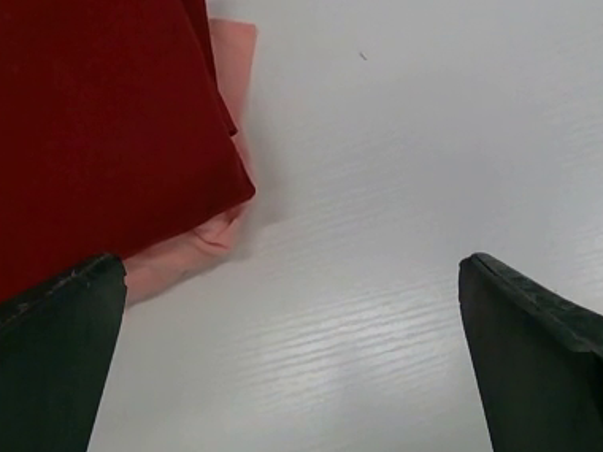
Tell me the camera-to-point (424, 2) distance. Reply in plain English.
The camera is separated from point (424, 2) by 36.2 centimeters.
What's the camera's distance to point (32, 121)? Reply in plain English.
Seen from the camera, point (32, 121) lies at a depth of 32.5 centimeters.
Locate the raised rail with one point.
This photo doesn't show any raised rail.
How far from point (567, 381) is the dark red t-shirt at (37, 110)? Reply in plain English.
Taking depth into account, the dark red t-shirt at (37, 110) and point (567, 381) are 30.7 centimeters apart.
